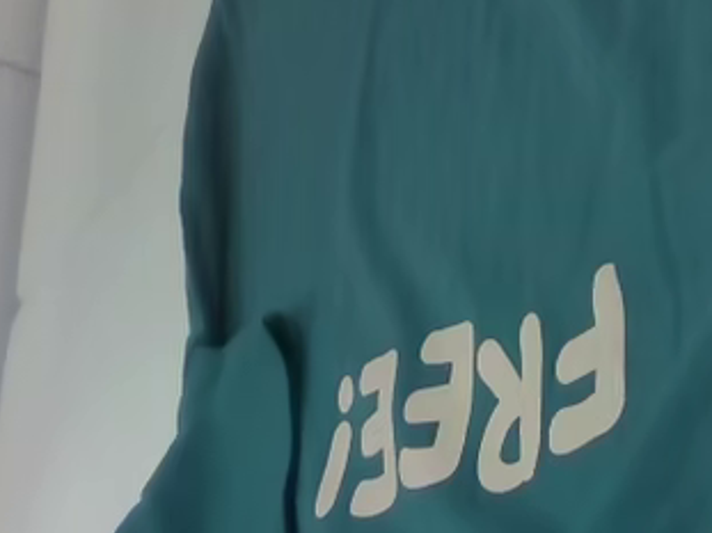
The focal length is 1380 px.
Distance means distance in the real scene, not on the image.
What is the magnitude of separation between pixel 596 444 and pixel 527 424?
1.35 inches

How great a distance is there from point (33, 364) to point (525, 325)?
620mm

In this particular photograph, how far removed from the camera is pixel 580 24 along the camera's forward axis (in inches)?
15.97

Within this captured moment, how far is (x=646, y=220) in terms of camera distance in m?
0.350

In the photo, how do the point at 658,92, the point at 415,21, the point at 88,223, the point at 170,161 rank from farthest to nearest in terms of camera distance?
1. the point at 88,223
2. the point at 170,161
3. the point at 415,21
4. the point at 658,92

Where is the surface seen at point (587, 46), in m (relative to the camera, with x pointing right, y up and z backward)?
(0.066, 0.063, -0.399)

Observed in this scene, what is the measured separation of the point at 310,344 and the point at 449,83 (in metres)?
0.115

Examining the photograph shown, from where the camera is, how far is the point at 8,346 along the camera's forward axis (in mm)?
1072

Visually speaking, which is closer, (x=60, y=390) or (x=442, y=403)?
(x=442, y=403)

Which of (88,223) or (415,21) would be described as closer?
(415,21)

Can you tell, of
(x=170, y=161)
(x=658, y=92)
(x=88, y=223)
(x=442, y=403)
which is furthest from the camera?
(x=88, y=223)

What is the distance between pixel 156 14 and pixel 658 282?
0.591 metres

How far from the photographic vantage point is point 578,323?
36.9 centimetres

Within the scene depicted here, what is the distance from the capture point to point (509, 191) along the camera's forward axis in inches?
16.59

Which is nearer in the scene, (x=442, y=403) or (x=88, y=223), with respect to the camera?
(x=442, y=403)

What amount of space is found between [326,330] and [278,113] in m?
0.141

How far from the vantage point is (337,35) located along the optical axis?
580mm

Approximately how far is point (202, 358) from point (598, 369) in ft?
0.939

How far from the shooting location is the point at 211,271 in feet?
2.098

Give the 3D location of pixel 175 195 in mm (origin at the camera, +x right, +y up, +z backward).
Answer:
(-95, 37, -757)

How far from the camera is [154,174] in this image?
31.57 inches

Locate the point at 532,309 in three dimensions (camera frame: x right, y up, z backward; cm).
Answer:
(5.0, -1.2, -39.2)

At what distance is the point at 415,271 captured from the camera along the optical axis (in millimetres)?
462
